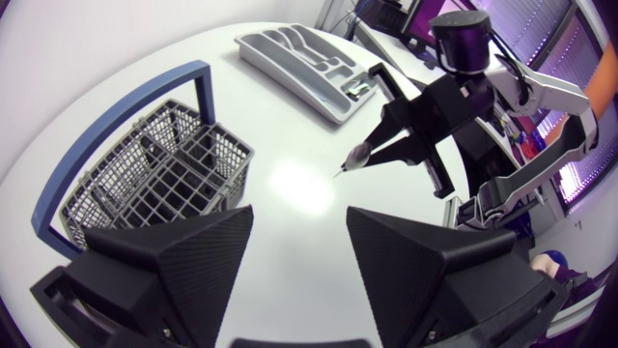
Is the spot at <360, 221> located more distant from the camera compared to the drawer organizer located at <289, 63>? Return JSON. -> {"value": false}
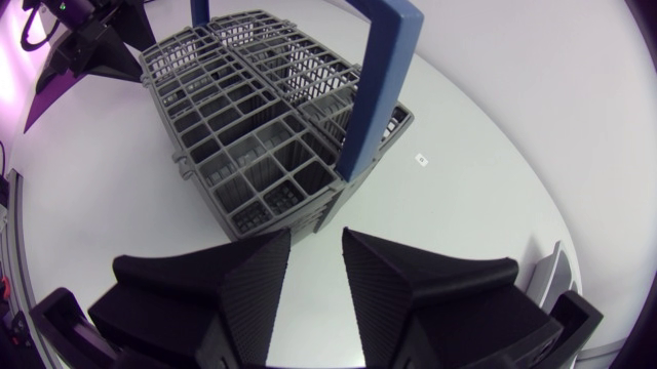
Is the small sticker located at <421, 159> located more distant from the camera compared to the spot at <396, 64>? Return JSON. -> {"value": true}
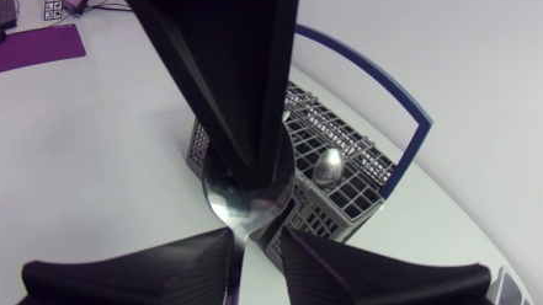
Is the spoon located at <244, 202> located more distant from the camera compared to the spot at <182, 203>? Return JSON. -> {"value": false}
